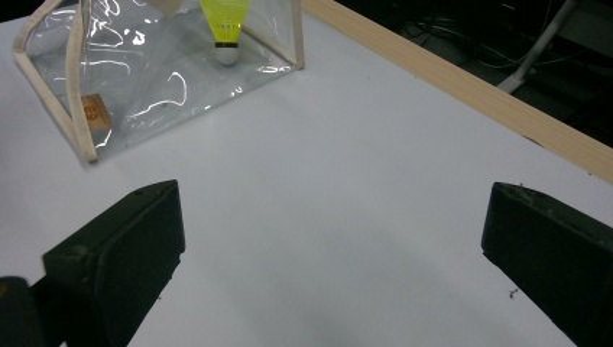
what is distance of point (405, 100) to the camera approx. 35.2 centimetres
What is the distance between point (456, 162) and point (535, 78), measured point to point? approx. 154.0 centimetres
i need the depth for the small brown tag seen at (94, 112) approx. 27.8 centimetres
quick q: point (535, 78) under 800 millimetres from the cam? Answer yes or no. no
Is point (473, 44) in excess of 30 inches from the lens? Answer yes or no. yes
